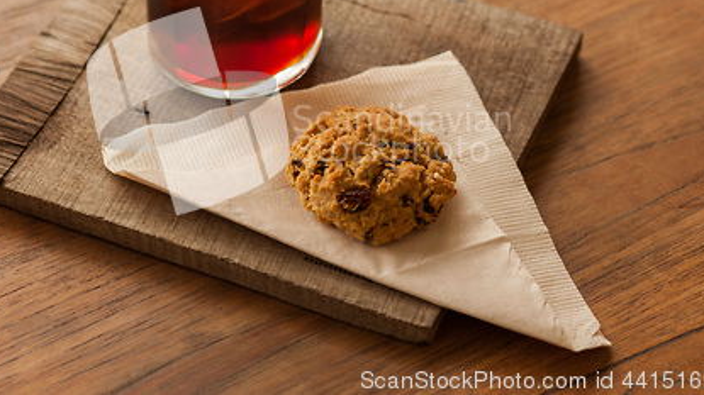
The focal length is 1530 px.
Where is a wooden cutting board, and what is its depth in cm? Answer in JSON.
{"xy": [129, 214], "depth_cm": 61.1}
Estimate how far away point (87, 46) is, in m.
0.68
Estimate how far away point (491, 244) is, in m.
0.60
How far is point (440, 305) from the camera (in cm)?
58.3
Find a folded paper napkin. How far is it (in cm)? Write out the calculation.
Pixel: (421, 263)
Endpoints: (112, 134), (608, 341)
Size in pixels = sqrt((608 - 112)^2 + (341 - 134)^2) = 537 px
Real size ≈ 21.3 cm
Distance = focal length * real size / size in pixels = 1530 * 21.3 / 537 = 60.7 cm
